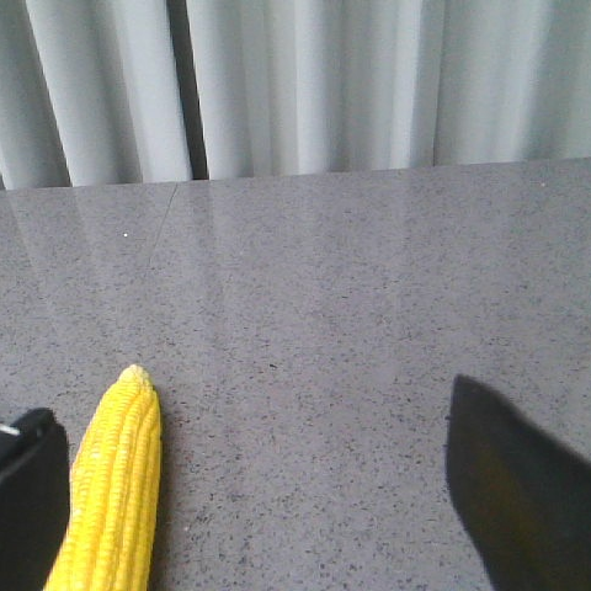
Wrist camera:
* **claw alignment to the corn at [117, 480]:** left: 0.07m; down: 0.14m
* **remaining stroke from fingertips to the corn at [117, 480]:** 0.16m
